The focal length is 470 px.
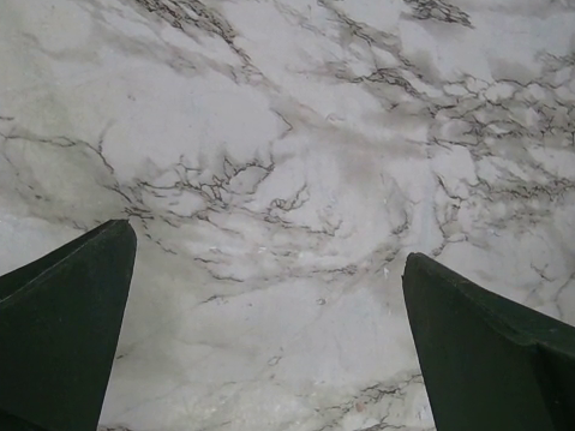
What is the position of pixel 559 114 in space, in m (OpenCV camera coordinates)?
(0.237, -0.088, 0.406)

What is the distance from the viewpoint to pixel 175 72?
0.254 m

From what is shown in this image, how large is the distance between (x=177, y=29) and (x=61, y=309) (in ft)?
0.650

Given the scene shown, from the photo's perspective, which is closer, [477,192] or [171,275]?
[171,275]

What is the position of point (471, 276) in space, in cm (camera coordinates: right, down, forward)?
(13.1, 4.4, 33.6)

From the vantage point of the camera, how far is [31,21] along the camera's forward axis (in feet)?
0.735

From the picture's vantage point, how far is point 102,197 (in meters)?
0.230

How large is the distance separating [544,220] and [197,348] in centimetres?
29.5

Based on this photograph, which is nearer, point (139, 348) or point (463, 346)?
point (463, 346)

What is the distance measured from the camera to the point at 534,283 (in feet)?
1.199

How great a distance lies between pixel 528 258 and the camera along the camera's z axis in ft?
1.200

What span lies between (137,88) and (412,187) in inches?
7.36

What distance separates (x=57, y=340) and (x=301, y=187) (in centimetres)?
19.6

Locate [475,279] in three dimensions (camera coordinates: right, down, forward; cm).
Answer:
(13.5, 4.5, 33.7)

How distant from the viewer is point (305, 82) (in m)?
0.291

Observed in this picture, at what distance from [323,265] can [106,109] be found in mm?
148

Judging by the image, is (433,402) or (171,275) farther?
(171,275)

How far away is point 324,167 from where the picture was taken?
290mm

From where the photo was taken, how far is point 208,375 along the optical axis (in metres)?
0.244

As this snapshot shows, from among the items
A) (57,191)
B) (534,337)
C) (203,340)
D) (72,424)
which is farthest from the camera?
(203,340)

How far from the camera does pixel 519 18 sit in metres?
0.395

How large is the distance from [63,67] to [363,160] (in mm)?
181

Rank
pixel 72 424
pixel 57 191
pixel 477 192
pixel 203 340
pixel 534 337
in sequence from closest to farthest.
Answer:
pixel 534 337 → pixel 72 424 → pixel 57 191 → pixel 203 340 → pixel 477 192
